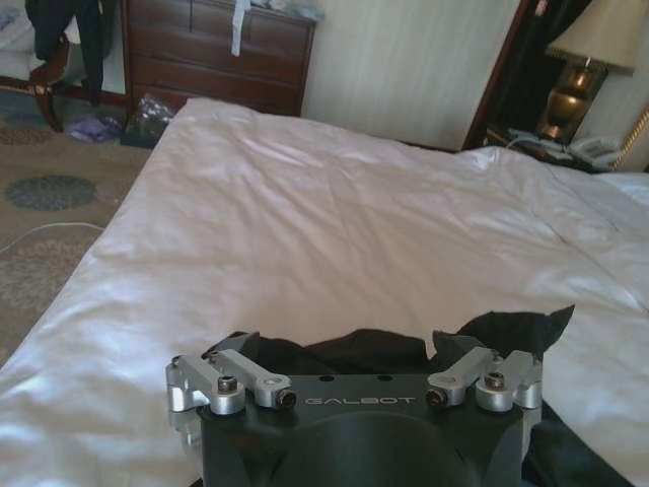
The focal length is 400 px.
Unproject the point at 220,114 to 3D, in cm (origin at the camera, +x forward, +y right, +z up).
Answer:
(127.3, -33.8, 43.2)

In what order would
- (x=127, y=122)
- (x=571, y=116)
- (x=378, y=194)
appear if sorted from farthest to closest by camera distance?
(x=127, y=122) → (x=571, y=116) → (x=378, y=194)

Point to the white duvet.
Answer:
(304,213)

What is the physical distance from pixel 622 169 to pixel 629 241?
56.30 inches

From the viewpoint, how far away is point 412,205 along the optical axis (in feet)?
3.334

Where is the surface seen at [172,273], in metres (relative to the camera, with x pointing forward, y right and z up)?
(0.583, -0.224, -0.035)

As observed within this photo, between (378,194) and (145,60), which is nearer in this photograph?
(378,194)

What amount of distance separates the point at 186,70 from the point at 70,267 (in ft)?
5.501

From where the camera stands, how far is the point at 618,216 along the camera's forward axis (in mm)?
1159

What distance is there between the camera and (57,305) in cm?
51.6

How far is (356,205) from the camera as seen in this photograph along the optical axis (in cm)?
94.3

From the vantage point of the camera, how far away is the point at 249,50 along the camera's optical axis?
2572mm

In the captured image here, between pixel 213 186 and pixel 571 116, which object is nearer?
pixel 213 186

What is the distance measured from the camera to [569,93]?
2.139 m

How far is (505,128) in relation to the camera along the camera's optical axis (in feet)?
7.442

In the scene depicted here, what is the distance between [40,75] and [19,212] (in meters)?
1.063

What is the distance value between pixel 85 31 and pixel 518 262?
240.7 centimetres

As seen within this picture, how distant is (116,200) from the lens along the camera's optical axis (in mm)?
1901
